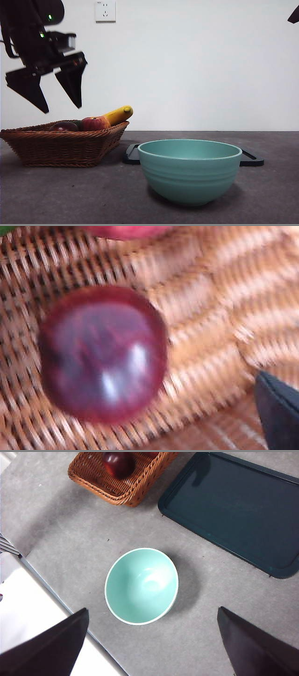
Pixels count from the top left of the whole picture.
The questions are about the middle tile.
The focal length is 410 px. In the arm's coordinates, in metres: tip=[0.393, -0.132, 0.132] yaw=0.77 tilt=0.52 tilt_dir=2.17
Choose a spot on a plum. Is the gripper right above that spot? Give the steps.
Plum: at (102, 353)
Spot straight below the gripper: (116, 378)
Gap right in the image ~ -0.006 m
Gap up in the image ~ 0.010 m
Image right, in the arm's axes = (cos(yaw), sin(yaw)) = (cos(0.77), sin(0.77)) = (0.718, 0.696)
Image up, in the arm's axes = (-sin(yaw), cos(yaw)) = (-0.696, 0.718)
Move = gap right * image right + gap up * image up = -0.006 * (0.718, 0.696) + 0.010 * (-0.696, 0.718) = (-0.011, 0.003) m
Target = tip + move = (0.393, -0.132) + (-0.011, 0.003) = (0.382, -0.129) m
Distance to move = sqrt((-0.011)**2 + 0.003**2) = 0.011 m
Lined up (within 0.02 m)? 0.011 < 0.02, so yes
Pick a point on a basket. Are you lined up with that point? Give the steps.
Basket: at (206, 342)
Spot straight below the gripper: (116, 378)
Gap right in the image ~ 0.055 m
Gap up in the image ~ 0.015 m
Image right, in the arm's axes = (cos(yaw), sin(yaw)) = (cos(0.77), sin(0.77)) = (0.718, 0.696)
Image up, in the arm's axes = (-sin(yaw), cos(yaw)) = (-0.696, 0.718)
Move = gap right * image right + gap up * image up = 0.055 * (0.718, 0.696) + 0.015 * (-0.696, 0.718) = (0.029, 0.049) m
Target = tip + move = (0.393, -0.132) + (0.029, 0.049) = (0.422, -0.083) m
Distance to move = sqrt(0.029**2 + 0.049**2) = 0.057 m
Lined up (within 0.02 m)? 0.057 >= 0.02, so no
